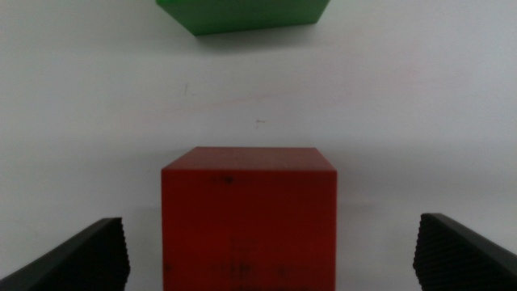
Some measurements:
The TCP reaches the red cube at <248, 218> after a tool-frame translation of 1cm to the left, 2cm up and 2cm back.
